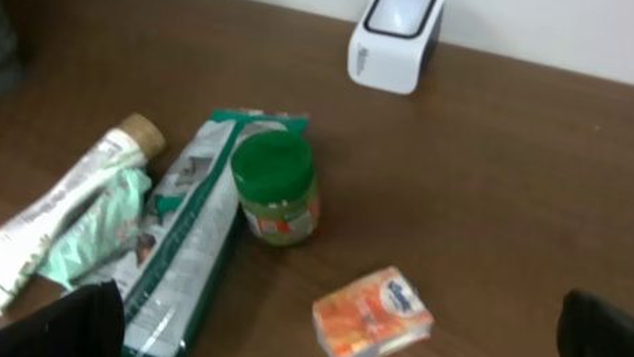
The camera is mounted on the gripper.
For the fingertips to be even with the orange box at (372, 315), the arm must advance 172 mm.
The end effector points straight at the orange box at (372, 315) after shifting 30 mm to the right and 172 mm down.
